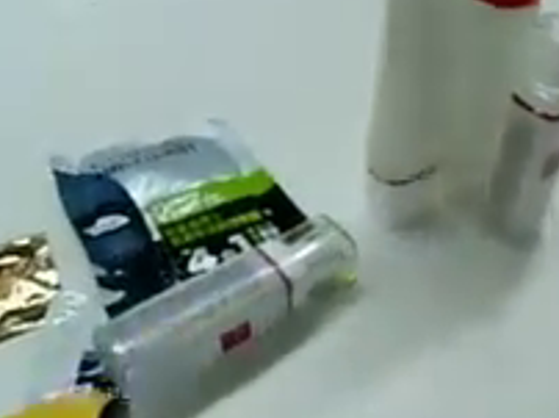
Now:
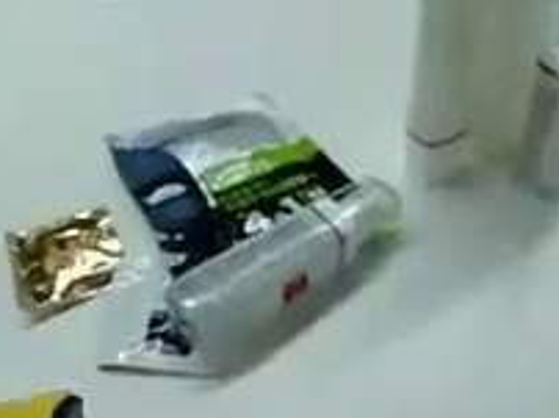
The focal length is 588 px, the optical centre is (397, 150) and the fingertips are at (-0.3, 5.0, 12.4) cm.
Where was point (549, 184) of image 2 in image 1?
[523, 228]
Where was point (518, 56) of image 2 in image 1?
[492, 89]
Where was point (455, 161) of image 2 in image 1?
[418, 203]
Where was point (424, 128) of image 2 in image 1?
[386, 166]
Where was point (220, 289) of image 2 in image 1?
[152, 335]
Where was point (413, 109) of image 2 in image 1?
[374, 145]
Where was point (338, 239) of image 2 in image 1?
[285, 285]
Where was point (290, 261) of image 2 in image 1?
[231, 308]
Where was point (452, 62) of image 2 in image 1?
[418, 94]
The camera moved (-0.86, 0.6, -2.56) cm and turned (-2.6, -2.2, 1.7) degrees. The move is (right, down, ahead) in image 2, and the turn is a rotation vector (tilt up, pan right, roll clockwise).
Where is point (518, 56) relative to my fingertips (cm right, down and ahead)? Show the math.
In image 1: (492, 89)
Lens distortion: small
With the camera's turn undone = (492, 89) rotated by (2.6, 2.2, -1.7) degrees = (514, 58)
Parallax in x = 514 - 518 = -4 px, too small to triangulate
Depth by eye ~ 32.3 cm
Right of the camera ~ 6.8 cm
Down from the camera ~ -5.3 cm
From the fingertips = (right, down, depth) - fingertips = (6.8, -5.3, 32.3) - (-0.3, 5.0, 12.4) = (7.1, -10.3, 19.9) cm
Between the fingers? no
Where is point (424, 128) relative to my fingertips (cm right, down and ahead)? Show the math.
In image 1: (386, 166)
Lens distortion: small
With the camera's turn undone = (386, 166) rotated by (2.6, 2.2, -1.7) degrees = (409, 139)
Parallax in x = 409 - 424 = -15 px
Pixels from centre = 409 - 397 = 12 px
Depth = (focal length * move right - pixels from centre * move ahead) / parallax = (588 * (-0.86) - 12 * (-2.56)) / (-15) = (-505.68 - (-30.72)) / (-15) = -474.96 / (-15) = 31.7 cm
Right of the camera = (x - centre x) * depth / focal length = (424 - 397) * 31.7 / 588 = 1.5 cm
Down from the camera = (y - centre y) * depth / focal length = (128 - 150) * 31.7 / 588 = -1.2 cm
From the fingertips = (right, down, depth) - fingertips = (1.5, -1.2, 31.7) - (-0.3, 5.0, 12.4) = (1.8, -6.2, 19.3) cm
Between the fingers? no
